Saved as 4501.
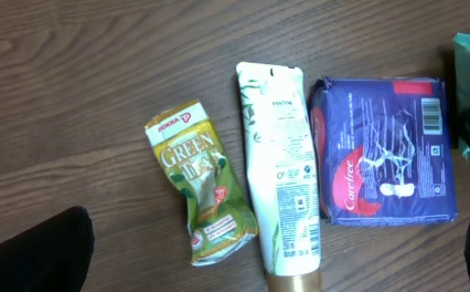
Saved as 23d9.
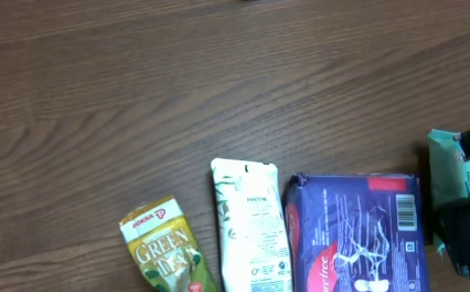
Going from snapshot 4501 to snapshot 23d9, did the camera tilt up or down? up
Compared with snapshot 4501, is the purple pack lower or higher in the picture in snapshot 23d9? lower
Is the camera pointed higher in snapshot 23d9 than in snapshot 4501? yes
